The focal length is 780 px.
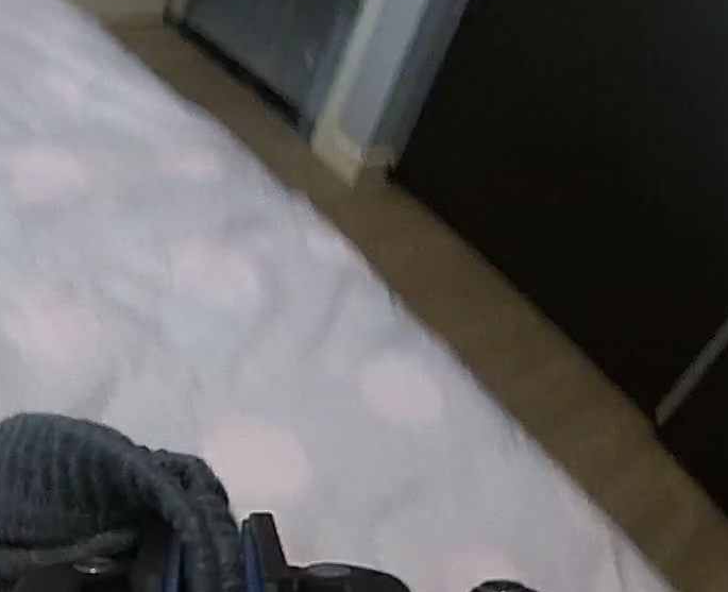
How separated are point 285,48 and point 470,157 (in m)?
1.041

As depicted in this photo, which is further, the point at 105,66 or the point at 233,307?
the point at 105,66

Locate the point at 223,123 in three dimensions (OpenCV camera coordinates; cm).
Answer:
(-32.5, -41.2, 184.3)

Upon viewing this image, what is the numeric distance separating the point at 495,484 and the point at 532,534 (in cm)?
4.8

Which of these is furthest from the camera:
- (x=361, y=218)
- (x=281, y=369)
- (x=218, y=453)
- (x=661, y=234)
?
(x=361, y=218)

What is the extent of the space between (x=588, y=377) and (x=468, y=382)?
1.039 metres

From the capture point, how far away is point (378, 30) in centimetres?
164.0

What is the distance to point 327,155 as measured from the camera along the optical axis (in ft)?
6.230

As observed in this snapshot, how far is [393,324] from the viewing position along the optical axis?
0.676 metres

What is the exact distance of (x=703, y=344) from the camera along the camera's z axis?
138.9cm

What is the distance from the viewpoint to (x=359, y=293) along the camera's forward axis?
68.8 cm

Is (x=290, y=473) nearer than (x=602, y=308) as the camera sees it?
Yes

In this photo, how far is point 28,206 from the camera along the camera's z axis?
0.598m

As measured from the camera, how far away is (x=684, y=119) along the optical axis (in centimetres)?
128.6

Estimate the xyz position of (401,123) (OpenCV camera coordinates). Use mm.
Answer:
(92, -392, 1790)

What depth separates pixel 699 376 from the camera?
140.9cm

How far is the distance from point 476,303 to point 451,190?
0.265m

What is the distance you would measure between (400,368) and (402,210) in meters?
1.201

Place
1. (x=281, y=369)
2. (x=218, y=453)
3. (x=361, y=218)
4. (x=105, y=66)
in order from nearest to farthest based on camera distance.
(x=218, y=453) → (x=281, y=369) → (x=105, y=66) → (x=361, y=218)

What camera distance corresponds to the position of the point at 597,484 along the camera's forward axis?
1371 millimetres

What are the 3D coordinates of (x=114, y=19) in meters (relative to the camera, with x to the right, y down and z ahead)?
(-0.655, -0.768, 2.005)

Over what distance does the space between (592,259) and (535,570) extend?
107.5cm
